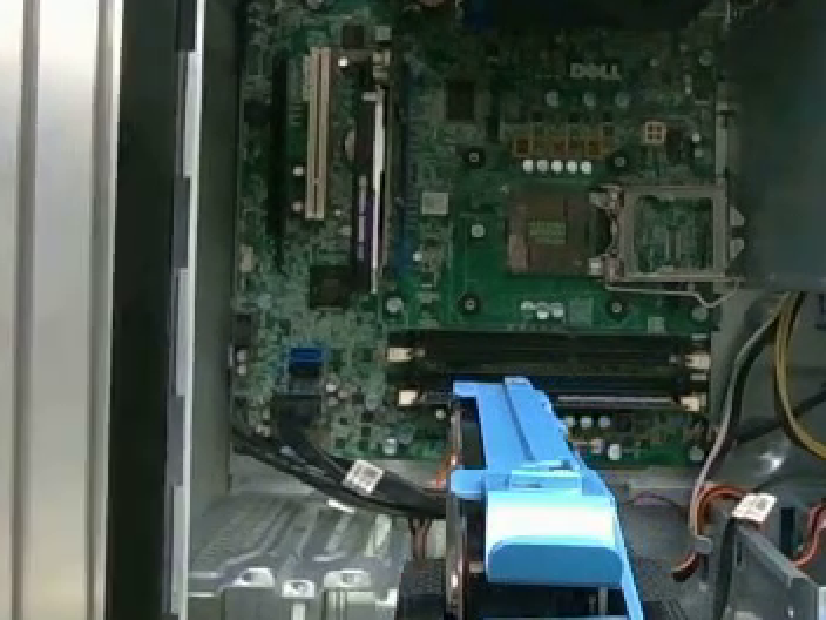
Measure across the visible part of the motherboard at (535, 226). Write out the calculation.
Physical size: about 24.3 cm
Edges: (240, 216), (728, 233)
Size in the image = sqrt((728 - 240)^2 + (233 - 216)^2) = 488 px
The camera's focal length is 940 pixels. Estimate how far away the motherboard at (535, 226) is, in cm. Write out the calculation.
Depth = focal length * physical size / size in the image = 940 * 24.3 / 488 = 46.8 cm
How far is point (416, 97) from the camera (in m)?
0.48
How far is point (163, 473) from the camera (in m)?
0.32
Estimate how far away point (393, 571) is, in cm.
36.1
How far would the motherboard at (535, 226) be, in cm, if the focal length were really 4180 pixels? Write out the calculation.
Depth = focal length * physical size / size in the image = 4180 * 24.3 / 488 = 208.1 cm
